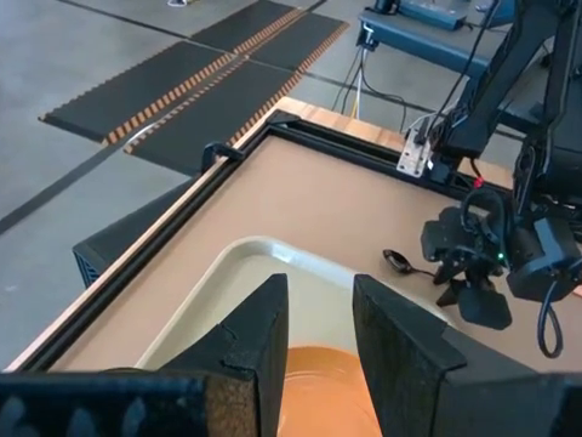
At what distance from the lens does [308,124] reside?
91.4 cm

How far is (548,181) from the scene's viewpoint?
407 mm

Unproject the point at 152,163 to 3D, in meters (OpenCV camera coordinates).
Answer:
(-0.857, -0.339, 2.407)

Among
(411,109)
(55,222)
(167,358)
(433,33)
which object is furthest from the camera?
(411,109)

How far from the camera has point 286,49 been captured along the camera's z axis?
12.666 feet

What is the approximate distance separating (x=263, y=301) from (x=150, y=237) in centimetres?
57.4

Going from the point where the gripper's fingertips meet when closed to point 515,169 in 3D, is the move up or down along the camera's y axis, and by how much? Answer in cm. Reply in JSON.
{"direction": "up", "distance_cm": 7.5}

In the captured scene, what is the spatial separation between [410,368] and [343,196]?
2.278 ft

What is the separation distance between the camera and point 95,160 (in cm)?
237.7

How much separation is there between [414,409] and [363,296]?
0.098 feet

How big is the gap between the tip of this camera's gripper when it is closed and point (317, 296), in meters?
0.473

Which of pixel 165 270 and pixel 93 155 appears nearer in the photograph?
pixel 165 270

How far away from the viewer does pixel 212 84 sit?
3194mm

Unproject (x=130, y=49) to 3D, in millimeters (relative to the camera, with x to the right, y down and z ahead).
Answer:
(-1460, -1535, 3538)

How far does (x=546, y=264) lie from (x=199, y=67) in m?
3.469

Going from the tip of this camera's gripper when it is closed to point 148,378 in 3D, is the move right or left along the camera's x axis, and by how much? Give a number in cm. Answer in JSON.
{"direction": "left", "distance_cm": 2.2}

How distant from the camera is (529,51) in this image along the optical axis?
0.553 meters

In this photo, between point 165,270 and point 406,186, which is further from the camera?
point 406,186

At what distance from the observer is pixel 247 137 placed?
842 mm

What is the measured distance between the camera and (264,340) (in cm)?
6.7

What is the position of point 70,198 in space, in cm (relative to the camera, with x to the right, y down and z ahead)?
(-119.7, -10.8, 210.6)

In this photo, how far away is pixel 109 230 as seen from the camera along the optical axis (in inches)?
43.99

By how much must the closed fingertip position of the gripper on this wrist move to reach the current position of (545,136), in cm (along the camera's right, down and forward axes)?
(25.6, -10.6, 30.0)

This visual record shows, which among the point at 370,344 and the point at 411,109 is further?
the point at 411,109

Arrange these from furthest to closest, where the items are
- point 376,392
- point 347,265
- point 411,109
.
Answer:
point 411,109, point 347,265, point 376,392

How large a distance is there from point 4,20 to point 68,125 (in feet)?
6.873

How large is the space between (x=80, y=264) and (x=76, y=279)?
74.4 cm
